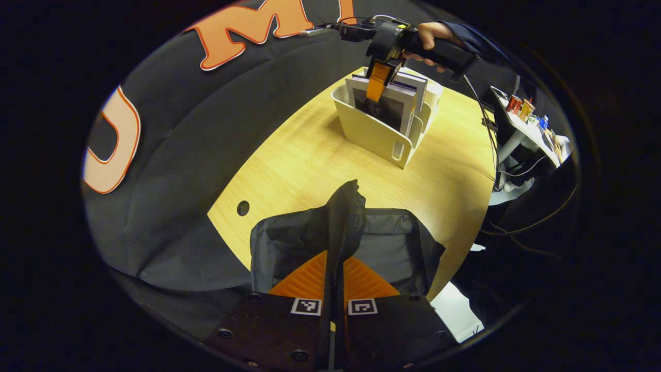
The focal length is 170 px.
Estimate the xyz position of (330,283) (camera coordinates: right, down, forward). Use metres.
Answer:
(0.000, 0.068, 0.089)

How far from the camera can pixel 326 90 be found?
1.991 feet

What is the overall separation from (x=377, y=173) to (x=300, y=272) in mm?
391

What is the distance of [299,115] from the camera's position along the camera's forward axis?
1.909ft

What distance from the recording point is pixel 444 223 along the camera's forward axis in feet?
1.160

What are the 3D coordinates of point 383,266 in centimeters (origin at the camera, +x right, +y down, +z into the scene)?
(12.0, 19.3, 31.3)

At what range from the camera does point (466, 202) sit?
35.6 cm

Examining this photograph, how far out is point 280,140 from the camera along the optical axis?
1.818ft

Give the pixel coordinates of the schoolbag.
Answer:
(341, 243)

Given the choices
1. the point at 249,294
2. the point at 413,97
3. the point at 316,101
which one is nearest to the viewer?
the point at 249,294

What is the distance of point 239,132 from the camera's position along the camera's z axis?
1.456 ft

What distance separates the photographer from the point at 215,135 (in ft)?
1.227

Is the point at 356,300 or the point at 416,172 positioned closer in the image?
the point at 356,300

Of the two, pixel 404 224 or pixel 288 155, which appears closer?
pixel 404 224

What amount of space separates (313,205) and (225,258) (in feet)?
1.410

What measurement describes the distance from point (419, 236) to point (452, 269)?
182 mm

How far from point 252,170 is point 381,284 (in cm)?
55.9

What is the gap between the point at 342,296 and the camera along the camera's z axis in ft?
0.249
